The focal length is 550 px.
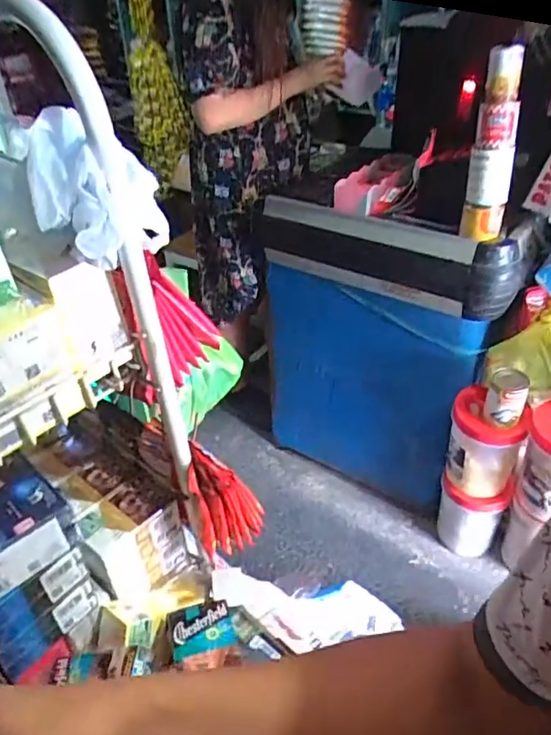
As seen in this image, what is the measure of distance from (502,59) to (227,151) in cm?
72.0

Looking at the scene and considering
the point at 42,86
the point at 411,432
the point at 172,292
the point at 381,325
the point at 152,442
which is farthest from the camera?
the point at 411,432

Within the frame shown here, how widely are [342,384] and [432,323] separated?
42.3cm

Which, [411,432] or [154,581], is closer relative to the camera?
[154,581]

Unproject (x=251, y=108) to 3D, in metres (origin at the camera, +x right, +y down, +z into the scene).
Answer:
(-0.055, -0.602, 1.267)

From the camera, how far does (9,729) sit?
0.981 feet

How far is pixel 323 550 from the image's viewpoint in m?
1.48

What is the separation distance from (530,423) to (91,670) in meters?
1.03

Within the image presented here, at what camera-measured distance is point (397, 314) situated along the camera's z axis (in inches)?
50.48

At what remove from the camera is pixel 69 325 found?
379 mm

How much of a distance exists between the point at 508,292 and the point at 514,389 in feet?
0.67

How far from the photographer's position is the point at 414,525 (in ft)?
5.08

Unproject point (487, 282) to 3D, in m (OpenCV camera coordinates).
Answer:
(0.410, -0.164, 1.054)

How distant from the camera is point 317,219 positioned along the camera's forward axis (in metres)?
1.23

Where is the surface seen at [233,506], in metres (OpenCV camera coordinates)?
(-0.041, 0.134, 0.526)

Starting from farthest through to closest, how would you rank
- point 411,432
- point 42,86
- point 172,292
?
point 411,432 > point 172,292 > point 42,86

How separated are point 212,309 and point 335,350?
379 mm

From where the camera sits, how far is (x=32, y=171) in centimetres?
33.0

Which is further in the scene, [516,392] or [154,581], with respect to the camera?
[516,392]

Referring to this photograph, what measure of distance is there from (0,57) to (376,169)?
1052 millimetres

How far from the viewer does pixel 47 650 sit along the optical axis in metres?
0.49

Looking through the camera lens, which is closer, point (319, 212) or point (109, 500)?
point (109, 500)

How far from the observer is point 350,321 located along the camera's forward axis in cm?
140.7
